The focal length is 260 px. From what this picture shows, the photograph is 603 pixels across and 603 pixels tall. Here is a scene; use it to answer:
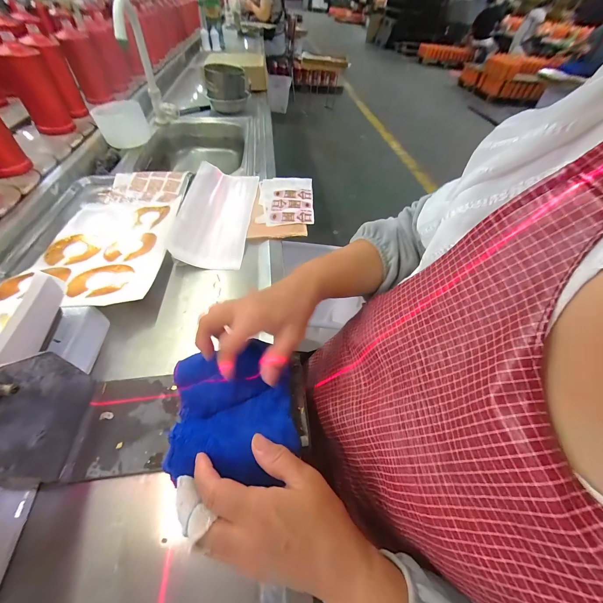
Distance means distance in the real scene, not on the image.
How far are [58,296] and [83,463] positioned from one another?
0.181 m

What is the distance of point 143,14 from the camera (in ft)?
4.311

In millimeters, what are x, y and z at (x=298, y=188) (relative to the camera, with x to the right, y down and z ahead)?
(-8, -267, 614)

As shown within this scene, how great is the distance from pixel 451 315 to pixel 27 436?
0.364 meters

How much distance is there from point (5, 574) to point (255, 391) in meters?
0.249

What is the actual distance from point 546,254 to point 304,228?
1.330 ft

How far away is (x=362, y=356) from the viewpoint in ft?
0.933

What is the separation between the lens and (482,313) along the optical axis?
0.178m

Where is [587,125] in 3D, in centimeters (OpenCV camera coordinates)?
(17.0, -10.5, 15.5)

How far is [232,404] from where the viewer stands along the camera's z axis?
0.280 meters

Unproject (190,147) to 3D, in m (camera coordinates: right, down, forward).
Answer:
(-0.410, -0.570, 0.961)

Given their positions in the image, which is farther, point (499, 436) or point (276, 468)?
point (276, 468)

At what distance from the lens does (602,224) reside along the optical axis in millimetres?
137

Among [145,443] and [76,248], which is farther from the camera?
[76,248]

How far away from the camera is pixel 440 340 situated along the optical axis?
202mm

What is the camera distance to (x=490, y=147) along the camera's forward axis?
199mm

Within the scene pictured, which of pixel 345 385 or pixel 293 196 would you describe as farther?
pixel 293 196

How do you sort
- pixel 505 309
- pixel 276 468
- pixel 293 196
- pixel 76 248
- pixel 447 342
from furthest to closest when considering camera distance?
pixel 293 196 → pixel 76 248 → pixel 276 468 → pixel 447 342 → pixel 505 309

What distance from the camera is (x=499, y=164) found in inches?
7.27

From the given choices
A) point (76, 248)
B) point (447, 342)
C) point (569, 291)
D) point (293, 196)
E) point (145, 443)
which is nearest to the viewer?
point (569, 291)

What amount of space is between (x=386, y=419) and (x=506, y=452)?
101 millimetres

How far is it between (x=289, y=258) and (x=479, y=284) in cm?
91.9

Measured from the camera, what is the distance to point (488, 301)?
0.577ft
